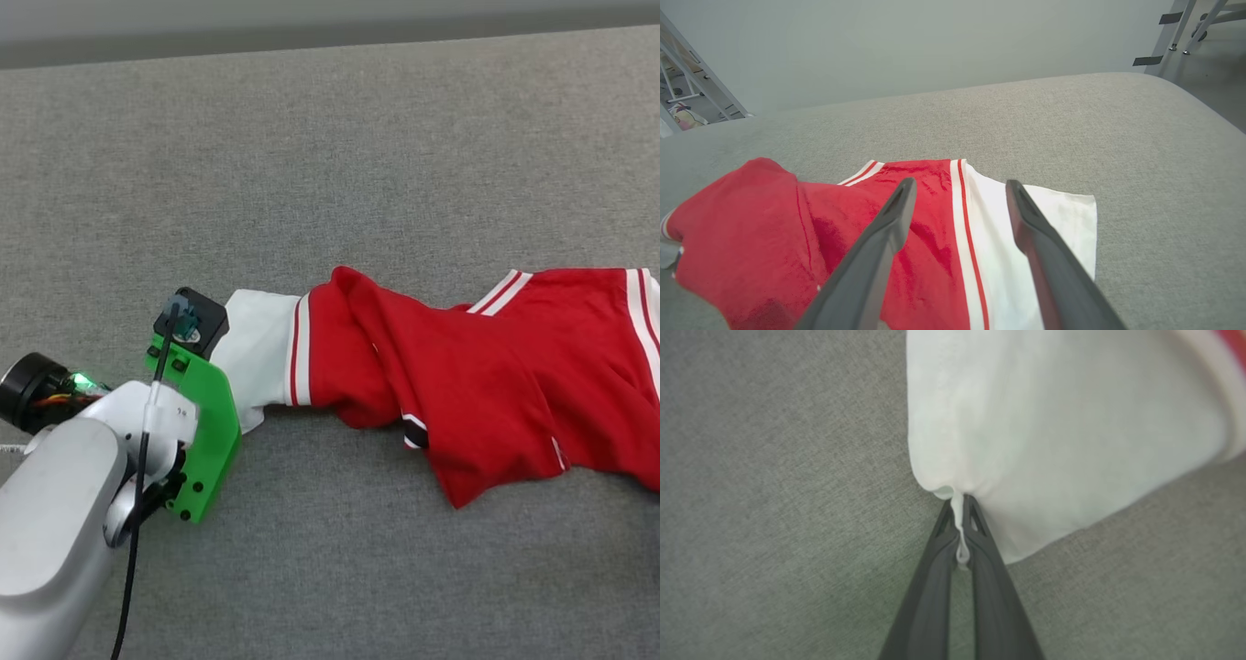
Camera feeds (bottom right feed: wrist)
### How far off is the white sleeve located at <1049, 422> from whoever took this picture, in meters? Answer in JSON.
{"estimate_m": 0.088}

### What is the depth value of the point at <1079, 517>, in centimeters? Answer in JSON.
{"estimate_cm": 9.1}

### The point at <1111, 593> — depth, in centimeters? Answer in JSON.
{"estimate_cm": 9.6}

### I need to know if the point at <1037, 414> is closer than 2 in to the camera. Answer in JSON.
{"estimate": false}

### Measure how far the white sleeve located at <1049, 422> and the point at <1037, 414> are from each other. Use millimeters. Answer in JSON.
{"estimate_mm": 5}

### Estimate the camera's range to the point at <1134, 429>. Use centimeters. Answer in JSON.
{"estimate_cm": 8.9}

